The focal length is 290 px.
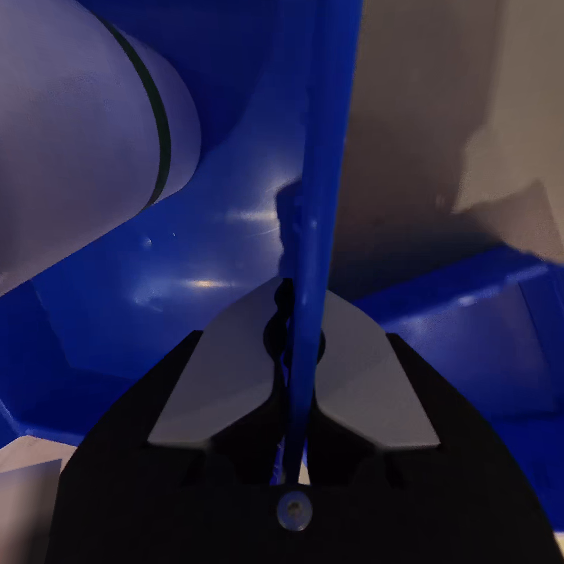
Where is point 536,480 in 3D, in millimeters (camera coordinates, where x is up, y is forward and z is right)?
(-175, 230, 223)

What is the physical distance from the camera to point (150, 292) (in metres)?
0.190

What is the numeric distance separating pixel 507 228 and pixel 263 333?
9.53 inches

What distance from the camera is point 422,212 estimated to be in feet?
0.831

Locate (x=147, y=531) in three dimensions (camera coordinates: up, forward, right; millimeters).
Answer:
(-39, 44, -21)

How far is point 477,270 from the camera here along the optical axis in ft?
0.672

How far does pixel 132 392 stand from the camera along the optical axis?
0.239 feet

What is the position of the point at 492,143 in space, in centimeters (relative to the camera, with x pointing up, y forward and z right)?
(10.1, 22.0, 15.7)

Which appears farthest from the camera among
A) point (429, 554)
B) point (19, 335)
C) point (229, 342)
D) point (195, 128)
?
point (19, 335)

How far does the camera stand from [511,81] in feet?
0.675

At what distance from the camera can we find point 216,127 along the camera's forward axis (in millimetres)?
142

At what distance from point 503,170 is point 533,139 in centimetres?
2.4

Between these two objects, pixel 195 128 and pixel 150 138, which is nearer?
pixel 150 138

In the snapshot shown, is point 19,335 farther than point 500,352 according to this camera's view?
No

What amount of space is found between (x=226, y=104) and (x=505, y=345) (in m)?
0.300

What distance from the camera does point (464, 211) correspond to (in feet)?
0.791

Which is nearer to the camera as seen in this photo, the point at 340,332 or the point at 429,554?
the point at 429,554

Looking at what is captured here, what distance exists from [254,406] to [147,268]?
0.142 m

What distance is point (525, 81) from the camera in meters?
0.203

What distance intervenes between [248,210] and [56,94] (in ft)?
0.299

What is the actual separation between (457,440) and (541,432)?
0.316m

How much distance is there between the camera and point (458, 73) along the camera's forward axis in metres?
0.216

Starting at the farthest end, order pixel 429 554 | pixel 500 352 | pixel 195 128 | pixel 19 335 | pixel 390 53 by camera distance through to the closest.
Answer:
1. pixel 500 352
2. pixel 390 53
3. pixel 19 335
4. pixel 195 128
5. pixel 429 554
